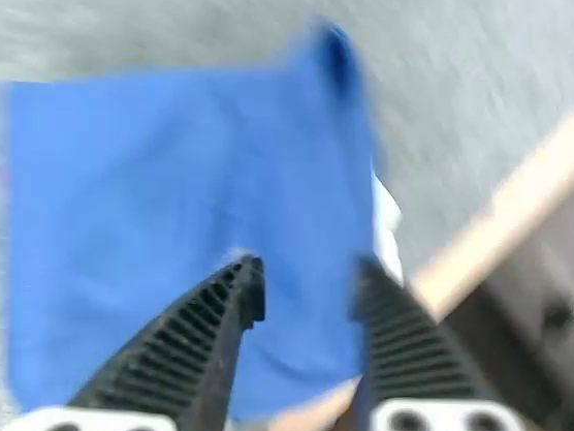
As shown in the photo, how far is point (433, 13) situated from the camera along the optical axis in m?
0.296

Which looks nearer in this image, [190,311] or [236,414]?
[190,311]

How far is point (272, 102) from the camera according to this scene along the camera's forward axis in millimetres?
281

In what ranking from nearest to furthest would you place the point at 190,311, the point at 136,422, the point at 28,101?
the point at 136,422, the point at 190,311, the point at 28,101

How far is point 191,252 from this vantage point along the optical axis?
0.286m

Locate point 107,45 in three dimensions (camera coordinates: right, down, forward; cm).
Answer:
(-10.5, -9.9, 27.7)

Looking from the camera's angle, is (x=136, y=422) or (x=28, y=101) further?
(x=28, y=101)

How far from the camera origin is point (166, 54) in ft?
0.923

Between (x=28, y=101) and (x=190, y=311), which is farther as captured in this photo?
(x=28, y=101)

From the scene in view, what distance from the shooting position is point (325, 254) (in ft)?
0.938

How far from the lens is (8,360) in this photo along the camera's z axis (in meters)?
0.280

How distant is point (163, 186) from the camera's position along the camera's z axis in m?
0.283

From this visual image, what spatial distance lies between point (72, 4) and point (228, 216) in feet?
0.499

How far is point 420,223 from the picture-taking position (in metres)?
0.305

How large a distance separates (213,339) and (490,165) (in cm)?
26.2

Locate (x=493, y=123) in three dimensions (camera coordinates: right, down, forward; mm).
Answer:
(135, -60, 304)

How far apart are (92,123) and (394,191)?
189 mm

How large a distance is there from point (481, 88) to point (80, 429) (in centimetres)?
30.0

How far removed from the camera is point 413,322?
101 mm

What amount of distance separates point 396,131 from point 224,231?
0.416 ft

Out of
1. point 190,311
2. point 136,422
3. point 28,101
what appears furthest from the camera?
point 28,101

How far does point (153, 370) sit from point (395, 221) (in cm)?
23.5

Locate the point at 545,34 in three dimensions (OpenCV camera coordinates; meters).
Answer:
(0.169, -0.118, 0.302)
